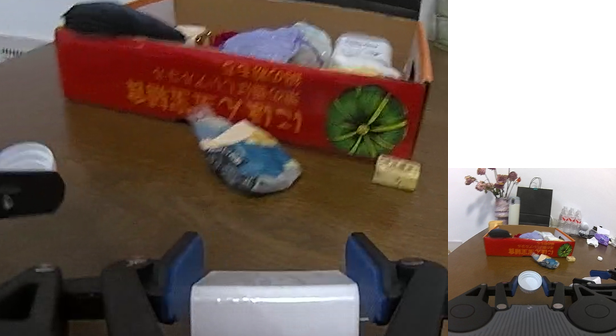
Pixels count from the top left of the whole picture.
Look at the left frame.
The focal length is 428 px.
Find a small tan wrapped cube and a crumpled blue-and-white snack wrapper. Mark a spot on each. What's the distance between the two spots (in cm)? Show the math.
Small tan wrapped cube: pixel (397, 171), depth: about 28.7 cm
Crumpled blue-and-white snack wrapper: pixel (246, 158), depth: about 27.5 cm
Offset in the image plane: about 10.4 cm
Depth offset = 28.7 - 27.5 = 1.2 cm
Straight-line distance = sqrt(offset in the image plane^2 + depth offset^2) = sqrt(10.4^2 + 1.2^2) = 10.5 cm
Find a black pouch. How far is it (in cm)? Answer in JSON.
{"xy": [119, 20], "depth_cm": 32.9}
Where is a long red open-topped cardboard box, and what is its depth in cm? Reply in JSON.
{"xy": [239, 100], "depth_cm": 31.6}
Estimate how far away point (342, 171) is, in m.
0.31
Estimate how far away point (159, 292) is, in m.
0.09
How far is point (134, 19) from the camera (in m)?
0.34
